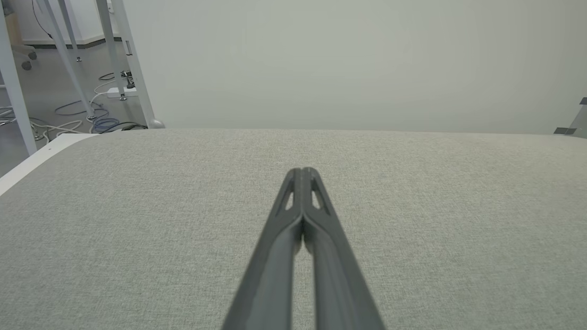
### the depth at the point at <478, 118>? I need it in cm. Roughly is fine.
69 cm

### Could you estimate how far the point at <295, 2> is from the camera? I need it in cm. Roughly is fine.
55 cm

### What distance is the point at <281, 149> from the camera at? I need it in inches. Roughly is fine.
16 in

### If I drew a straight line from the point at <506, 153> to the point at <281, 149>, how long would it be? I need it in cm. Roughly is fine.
37 cm

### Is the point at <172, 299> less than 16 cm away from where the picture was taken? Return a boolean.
false

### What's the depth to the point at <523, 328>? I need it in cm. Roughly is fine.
20 cm

